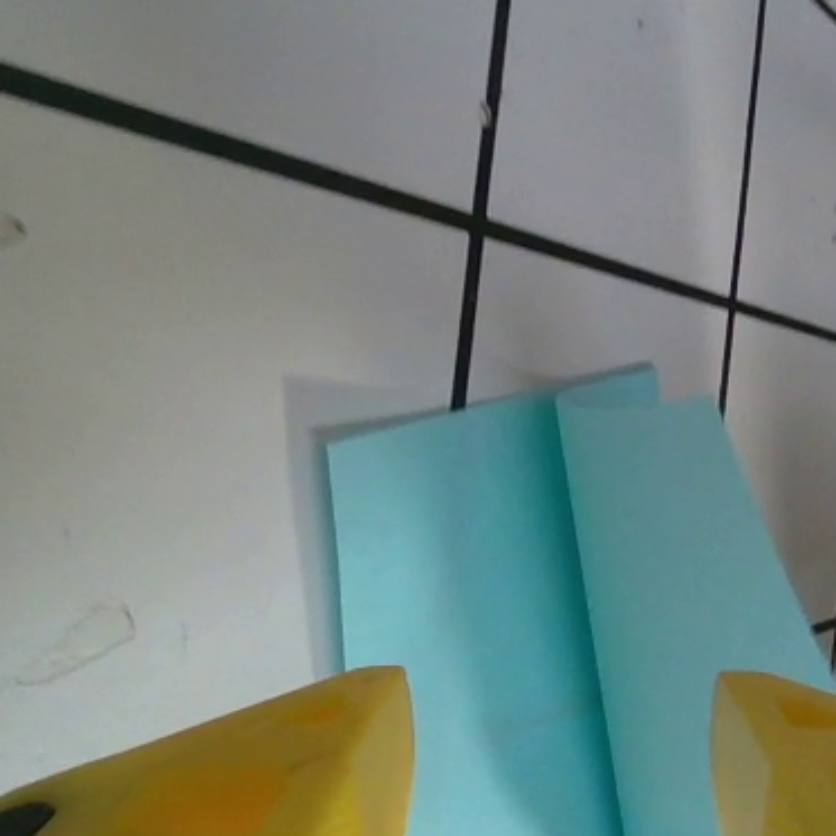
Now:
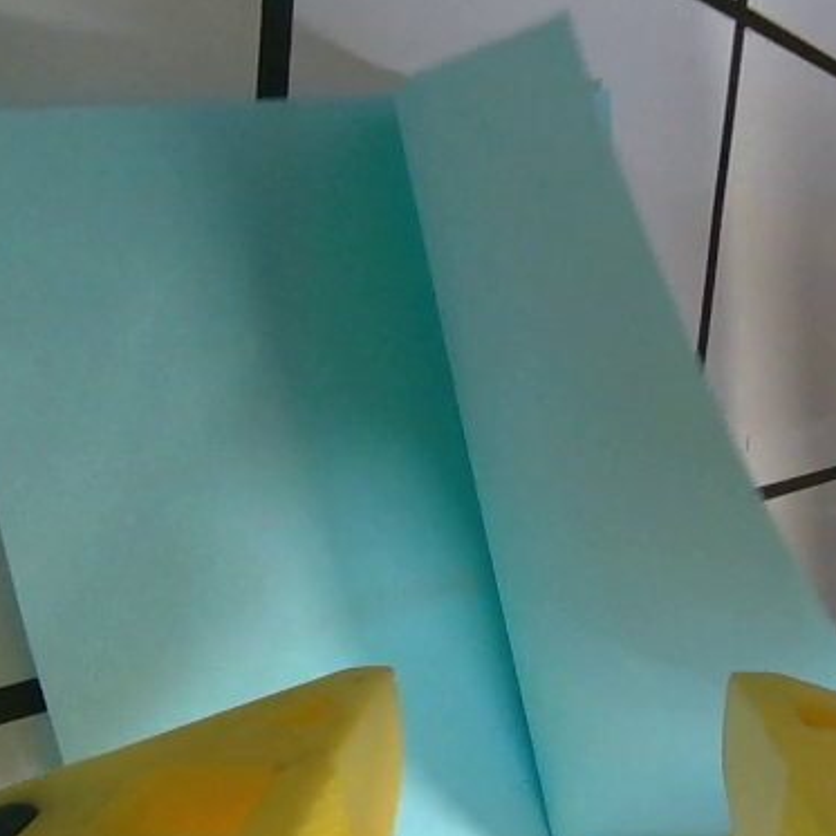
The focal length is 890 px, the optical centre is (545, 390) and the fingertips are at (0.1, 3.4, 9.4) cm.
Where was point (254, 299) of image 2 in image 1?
[444, 526]
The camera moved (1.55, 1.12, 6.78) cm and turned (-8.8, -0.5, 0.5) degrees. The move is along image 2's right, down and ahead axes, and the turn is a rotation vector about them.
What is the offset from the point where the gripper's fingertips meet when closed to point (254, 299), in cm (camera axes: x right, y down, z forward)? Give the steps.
Same point in image 1: (444, 526)
Lens distortion: small
Without the rotation = (444, 526) rotated by (8.8, 0.5, -0.5) degrees = (454, 389)
Disparity in x = 454 − 254 = 200 px
Pixels from centre = 454 − 545 = -91 px
Depth = (focal length × move right − pixels from centre × move ahead) / disparity = (890 × 1.55 − (-91) × 6.78) / 200 = (1379.5 − (-616.98)) / 200 = 1996.48 / 200 = 10.0 cm
Right of the camera = (x − centre x) × depth / focal length = (254 − 545) × 10.0 / 890 = -3.3 cm
Down from the camera = (y − centre y) × depth / focal length = (299 − 390) × 10.0 / 890 = -1.0 cm
From the fingertips = (right, down, depth) − fingertips = (-3.3, -1.0, 10.0) − (0.1, 3.4, 9.4) = (-3.4, -4.4, 0.6) cm
Between the fingers? no
